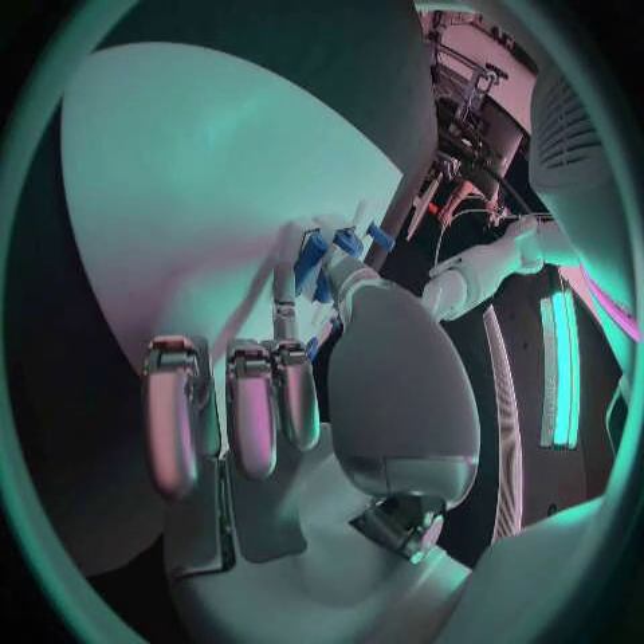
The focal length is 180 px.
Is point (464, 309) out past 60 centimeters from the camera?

Nope

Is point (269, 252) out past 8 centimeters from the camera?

Yep

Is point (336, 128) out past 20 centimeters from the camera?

Nope

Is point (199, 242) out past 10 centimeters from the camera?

Nope

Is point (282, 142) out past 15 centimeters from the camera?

Nope

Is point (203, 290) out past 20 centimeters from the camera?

Nope

